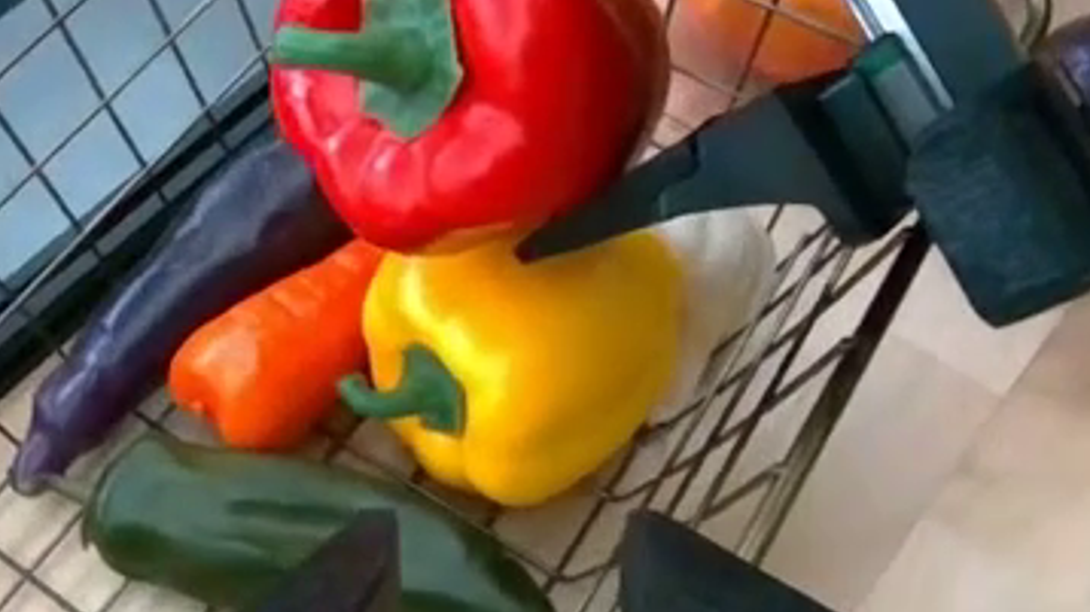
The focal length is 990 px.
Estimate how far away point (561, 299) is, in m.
0.24
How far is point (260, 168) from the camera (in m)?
0.30
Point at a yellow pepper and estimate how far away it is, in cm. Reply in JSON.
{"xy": [525, 357], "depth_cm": 23.5}
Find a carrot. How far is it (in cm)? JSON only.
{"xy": [281, 354], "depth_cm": 27.4}
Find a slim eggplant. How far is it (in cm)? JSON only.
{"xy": [175, 299], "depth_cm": 28.9}
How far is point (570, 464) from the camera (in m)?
0.25
